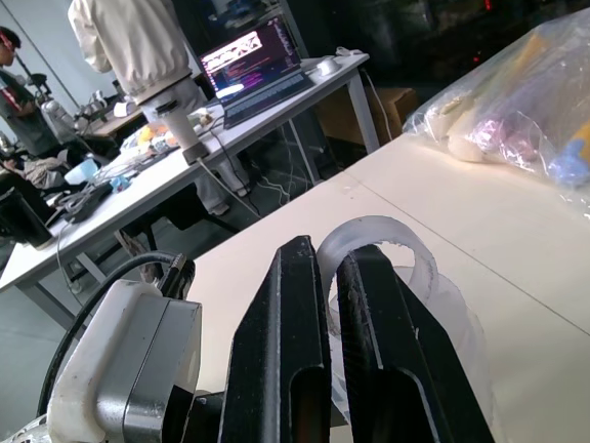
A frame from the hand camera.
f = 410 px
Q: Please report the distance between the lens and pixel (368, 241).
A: The camera is separated from pixel (368, 241) by 0.089 m.
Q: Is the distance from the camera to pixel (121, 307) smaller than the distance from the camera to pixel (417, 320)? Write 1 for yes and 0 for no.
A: 0
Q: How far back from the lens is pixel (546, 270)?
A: The range from the camera to pixel (546, 270) is 0.356 m.
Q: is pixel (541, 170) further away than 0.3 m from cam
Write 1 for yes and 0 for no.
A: 1
